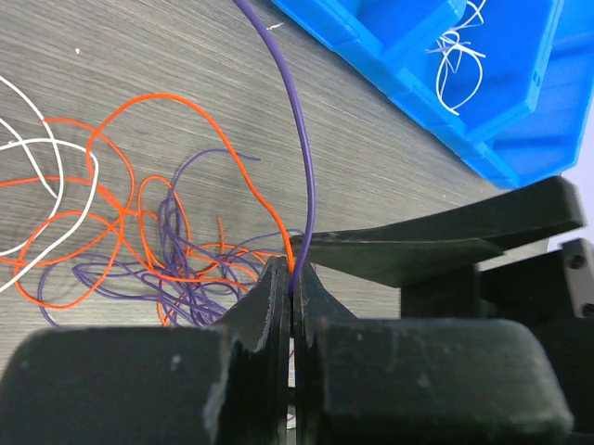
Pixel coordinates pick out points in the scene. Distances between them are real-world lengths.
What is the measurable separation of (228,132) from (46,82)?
0.127m

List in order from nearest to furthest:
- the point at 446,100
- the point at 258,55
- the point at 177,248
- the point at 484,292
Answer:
the point at 484,292
the point at 177,248
the point at 258,55
the point at 446,100

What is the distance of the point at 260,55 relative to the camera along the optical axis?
1.024 feet

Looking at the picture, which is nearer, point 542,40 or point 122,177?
point 122,177

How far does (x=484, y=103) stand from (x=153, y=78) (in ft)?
1.118

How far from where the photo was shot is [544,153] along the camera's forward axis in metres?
0.479

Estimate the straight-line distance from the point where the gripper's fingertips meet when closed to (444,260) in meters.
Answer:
0.076

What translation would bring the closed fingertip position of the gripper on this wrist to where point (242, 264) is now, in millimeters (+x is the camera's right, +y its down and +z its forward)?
(-45, 17, 173)

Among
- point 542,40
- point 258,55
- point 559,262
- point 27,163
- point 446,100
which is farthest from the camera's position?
point 446,100

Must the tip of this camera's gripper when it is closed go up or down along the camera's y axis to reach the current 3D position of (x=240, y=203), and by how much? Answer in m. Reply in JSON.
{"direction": "up", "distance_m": 0.036}

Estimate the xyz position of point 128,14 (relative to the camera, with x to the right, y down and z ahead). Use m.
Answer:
(-0.118, -0.147, 0.251)

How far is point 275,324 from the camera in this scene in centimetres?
8.2

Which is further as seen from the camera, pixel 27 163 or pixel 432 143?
pixel 432 143

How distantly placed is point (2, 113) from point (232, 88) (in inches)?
6.15

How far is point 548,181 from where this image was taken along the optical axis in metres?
0.144

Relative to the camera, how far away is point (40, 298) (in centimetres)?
23.7

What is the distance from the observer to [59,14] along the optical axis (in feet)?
0.751

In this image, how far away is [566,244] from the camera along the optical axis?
0.495 ft

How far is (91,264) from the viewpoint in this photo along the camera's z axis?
252 mm

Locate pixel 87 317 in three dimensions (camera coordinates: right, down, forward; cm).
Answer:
(-14.9, 6.6, 25.5)

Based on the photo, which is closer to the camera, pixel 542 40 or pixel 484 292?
pixel 484 292

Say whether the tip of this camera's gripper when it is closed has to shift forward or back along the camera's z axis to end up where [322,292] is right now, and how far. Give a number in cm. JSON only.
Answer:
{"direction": "back", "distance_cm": 4.6}

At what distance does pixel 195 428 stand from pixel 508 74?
0.465 m

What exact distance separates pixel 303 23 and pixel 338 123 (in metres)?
0.101

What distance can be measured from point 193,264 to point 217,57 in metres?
0.168

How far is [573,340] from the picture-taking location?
131 mm

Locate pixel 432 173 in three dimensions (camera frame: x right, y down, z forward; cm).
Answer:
(17.2, -6.5, 46.7)
